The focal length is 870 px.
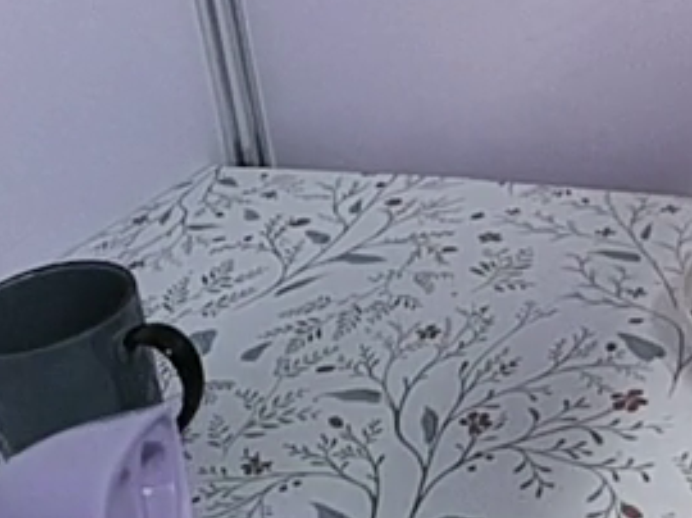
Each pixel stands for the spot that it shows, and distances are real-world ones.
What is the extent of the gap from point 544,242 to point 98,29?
0.39 meters

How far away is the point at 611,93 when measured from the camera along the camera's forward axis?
65.6 centimetres

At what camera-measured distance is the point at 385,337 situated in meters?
0.49

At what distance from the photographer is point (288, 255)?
24.08 inches

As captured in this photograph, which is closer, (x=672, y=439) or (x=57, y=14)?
(x=672, y=439)

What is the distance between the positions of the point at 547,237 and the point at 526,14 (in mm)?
195

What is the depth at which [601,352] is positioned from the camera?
0.45 metres

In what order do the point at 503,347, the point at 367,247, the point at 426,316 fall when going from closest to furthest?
the point at 503,347 → the point at 426,316 → the point at 367,247

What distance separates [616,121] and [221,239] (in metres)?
0.32

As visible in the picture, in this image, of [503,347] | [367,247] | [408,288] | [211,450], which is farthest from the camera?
[367,247]

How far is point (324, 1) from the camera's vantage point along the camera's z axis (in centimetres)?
74.7

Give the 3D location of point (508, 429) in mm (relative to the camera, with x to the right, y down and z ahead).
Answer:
(77, 79, 399)

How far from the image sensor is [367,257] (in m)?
0.59

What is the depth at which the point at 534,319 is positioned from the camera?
48.5cm

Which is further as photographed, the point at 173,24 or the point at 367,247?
the point at 173,24

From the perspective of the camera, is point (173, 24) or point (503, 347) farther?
point (173, 24)

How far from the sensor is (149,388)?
394mm

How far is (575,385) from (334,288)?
18.4cm

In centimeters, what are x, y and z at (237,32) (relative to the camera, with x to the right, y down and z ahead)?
(-10.0, -21.3, 79.6)

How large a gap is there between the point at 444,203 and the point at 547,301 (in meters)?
0.17

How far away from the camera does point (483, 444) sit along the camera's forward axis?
0.39 m

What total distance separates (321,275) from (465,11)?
0.27 metres

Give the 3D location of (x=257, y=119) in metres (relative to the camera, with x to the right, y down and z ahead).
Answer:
(-0.085, -0.135, 0.835)
